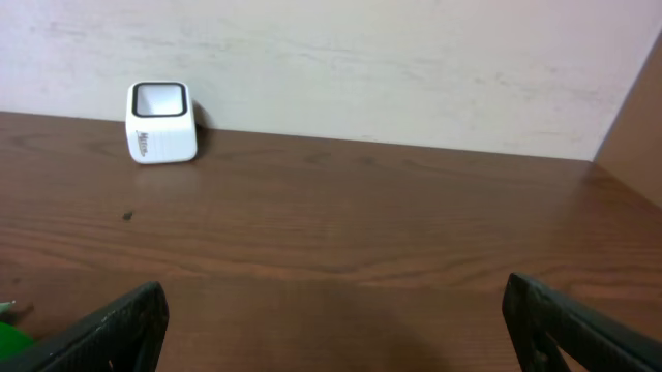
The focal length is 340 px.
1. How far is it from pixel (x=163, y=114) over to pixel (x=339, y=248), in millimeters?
307 mm.
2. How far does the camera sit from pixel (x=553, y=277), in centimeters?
34.8 cm.
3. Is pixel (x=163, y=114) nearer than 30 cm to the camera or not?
No.
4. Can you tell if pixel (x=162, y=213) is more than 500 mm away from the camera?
No.
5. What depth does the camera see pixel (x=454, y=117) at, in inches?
23.0 in.
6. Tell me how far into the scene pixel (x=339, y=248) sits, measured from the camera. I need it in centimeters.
35.7 cm.
